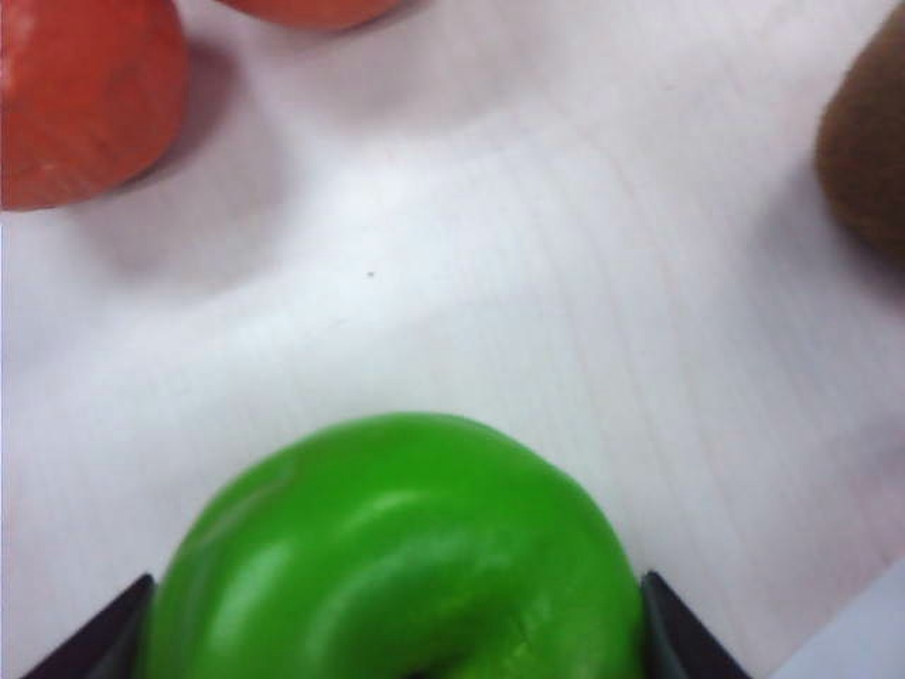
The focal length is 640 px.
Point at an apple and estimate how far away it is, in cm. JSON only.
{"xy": [400, 545], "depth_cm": 8.1}
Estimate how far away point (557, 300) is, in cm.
15.2
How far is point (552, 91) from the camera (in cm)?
16.0
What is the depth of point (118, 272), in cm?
17.1
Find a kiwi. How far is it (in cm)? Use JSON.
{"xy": [863, 128], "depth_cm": 12.3}
